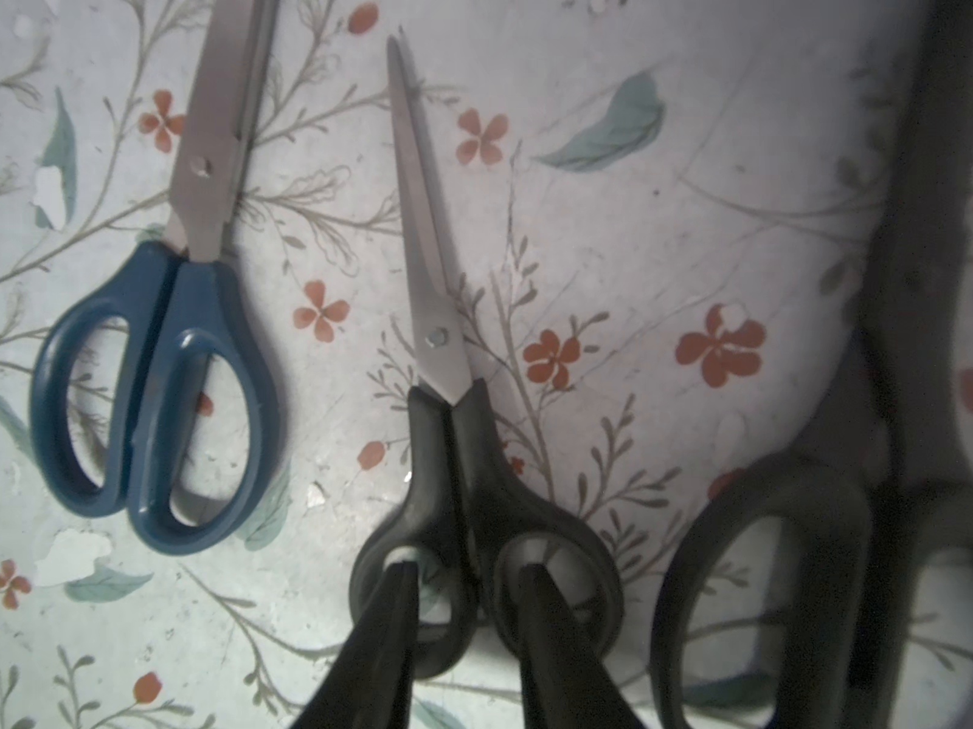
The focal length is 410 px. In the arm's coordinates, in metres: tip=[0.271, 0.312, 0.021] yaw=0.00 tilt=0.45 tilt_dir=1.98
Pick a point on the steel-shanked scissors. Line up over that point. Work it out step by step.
Steel-shanked scissors: at (175, 294)
Going straight down, the gripper lands at: (467, 587)
Offset right in the image ≈ -0.072 m
Offset up in the image ≈ 0.065 m
Image right, in the arm's axes = (cos(yaw), sin(yaw)) = (cos(0.00), sin(0.00)) = (1.000, 0.000)
Image up, in the arm's axes = (-sin(yaw), cos(yaw)) = (0.000, 1.000)
Move = offset right · image right + offset up · image up = -0.072 · (1.000, 0.000) + 0.065 · (0.000, 1.000) = (-0.072, 0.065) m
Target = tip + move = (0.271, 0.312) + (-0.072, 0.065) = (0.199, 0.377) m
Distance to move = √((-0.072)² + 0.065²) = 0.097 m
Lined up already (within 0.02 m)? 0.097 ≥ 0.02, so no
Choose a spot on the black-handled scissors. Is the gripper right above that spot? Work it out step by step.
Black-handled scissors: at (868, 522)
Going straight down, the gripper lands at: (467, 587)
Offset right in the image ≈ 0.078 m
Offset up in the image ≈ 0.023 m
Image right, in the arm's axes = (cos(yaw), sin(yaw)) = (cos(0.00), sin(0.00)) = (1.000, 0.000)
Image up, in the arm's axes = (-sin(yaw), cos(yaw)) = (0.000, 1.000)
Move = offset right · image right + offset up · image up = 0.078 · (1.000, 0.000) + 0.023 · (0.000, 1.000) = (0.078, 0.023) m
Target = tip + move = (0.271, 0.312) + (0.078, 0.023) = (0.349, 0.335) m
Distance to move = √(0.078² + 0.023²) = 0.081 m
Lined up (within 0.02 m)? 0.081 ≥ 0.02, so no
